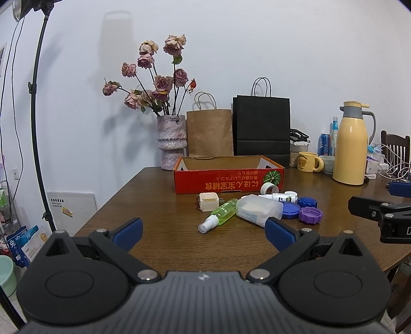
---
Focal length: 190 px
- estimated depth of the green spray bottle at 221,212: 14.7 in
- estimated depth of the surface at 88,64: 31.3 in
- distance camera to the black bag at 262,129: 31.6 in
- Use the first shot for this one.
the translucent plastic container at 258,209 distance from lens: 14.2 in
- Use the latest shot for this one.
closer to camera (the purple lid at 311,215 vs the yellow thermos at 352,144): the purple lid
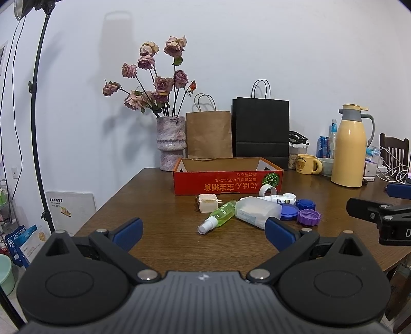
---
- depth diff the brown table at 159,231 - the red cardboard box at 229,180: -7.2 in
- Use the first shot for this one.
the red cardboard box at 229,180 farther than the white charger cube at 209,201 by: 4.3 in
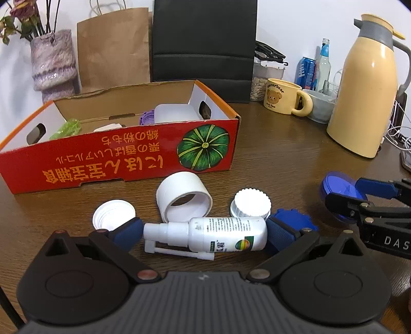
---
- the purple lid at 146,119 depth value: 11.7 in
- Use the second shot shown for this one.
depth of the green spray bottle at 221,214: 14.8 in
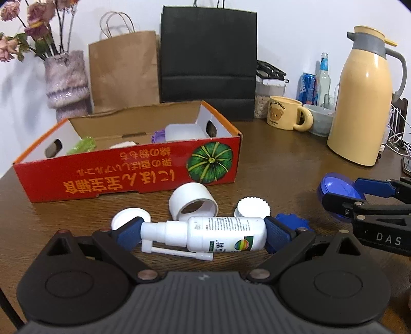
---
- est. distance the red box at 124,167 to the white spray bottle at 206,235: 5.4 in
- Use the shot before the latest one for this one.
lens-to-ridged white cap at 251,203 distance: 6.9 in
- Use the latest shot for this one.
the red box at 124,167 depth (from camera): 8.4 in
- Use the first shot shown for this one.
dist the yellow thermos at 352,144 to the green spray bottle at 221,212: 21.7 in
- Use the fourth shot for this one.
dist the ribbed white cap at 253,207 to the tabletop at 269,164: 5.4 in
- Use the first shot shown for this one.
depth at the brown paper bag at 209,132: 33.4 in
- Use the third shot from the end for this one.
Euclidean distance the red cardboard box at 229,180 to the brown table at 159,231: 10.2 in
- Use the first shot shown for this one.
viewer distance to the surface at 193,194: 21.4 in
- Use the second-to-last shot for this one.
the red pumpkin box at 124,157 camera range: 7.5 in
